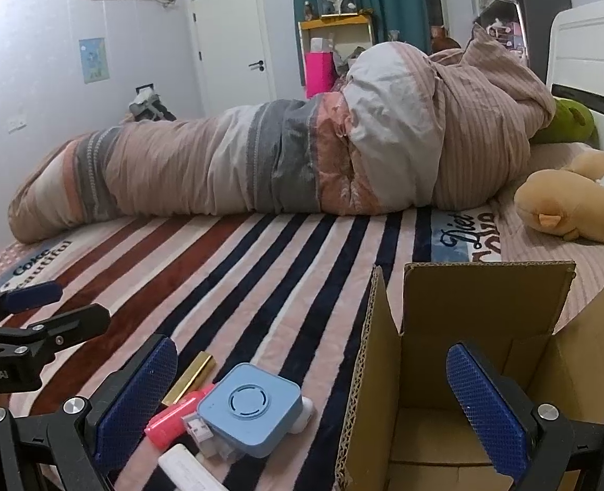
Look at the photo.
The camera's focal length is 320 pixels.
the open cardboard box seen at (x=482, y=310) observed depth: 209 mm
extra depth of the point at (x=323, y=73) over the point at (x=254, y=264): 1825 mm
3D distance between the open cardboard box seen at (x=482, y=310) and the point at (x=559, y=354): 81 mm
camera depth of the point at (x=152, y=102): 2257 mm
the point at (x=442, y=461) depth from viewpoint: 223 mm
